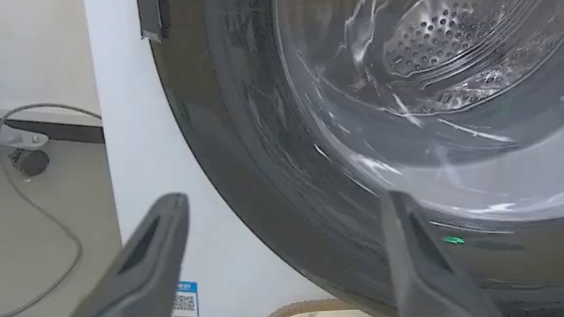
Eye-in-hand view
* **distance from camera to point x=206, y=197:** 51 centimetres
* **steel drum (x, y):** x=460, y=21
